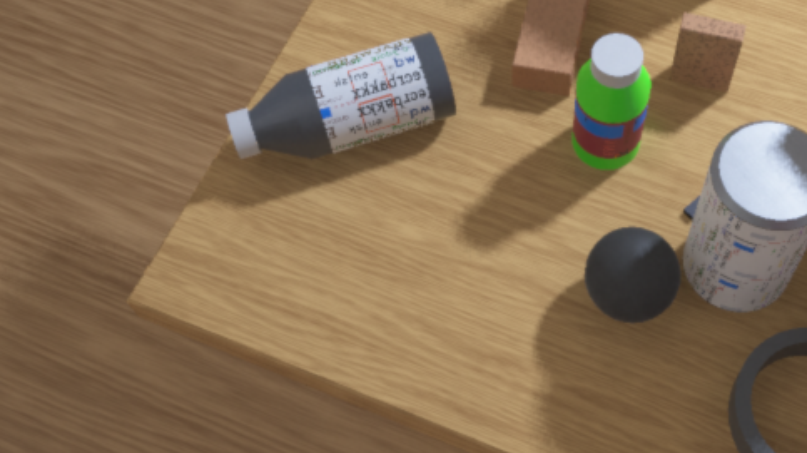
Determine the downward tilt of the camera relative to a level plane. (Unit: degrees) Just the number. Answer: 63
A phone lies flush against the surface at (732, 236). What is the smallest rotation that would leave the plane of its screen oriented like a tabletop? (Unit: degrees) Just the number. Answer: 90
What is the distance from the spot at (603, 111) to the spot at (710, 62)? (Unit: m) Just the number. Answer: 0.105
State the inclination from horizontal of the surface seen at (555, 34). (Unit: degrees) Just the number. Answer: 0
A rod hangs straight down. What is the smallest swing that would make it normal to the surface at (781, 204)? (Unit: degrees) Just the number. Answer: 0
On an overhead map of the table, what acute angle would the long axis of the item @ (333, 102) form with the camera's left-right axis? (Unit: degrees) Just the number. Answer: 17
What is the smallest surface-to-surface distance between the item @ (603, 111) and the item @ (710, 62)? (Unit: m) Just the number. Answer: 0.042
